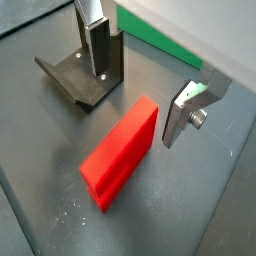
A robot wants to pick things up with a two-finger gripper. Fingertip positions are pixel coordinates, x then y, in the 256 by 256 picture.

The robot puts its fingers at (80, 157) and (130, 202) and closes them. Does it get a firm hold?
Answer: Yes

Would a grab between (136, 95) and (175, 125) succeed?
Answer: No

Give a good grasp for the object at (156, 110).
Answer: [[103, 135], [146, 173]]

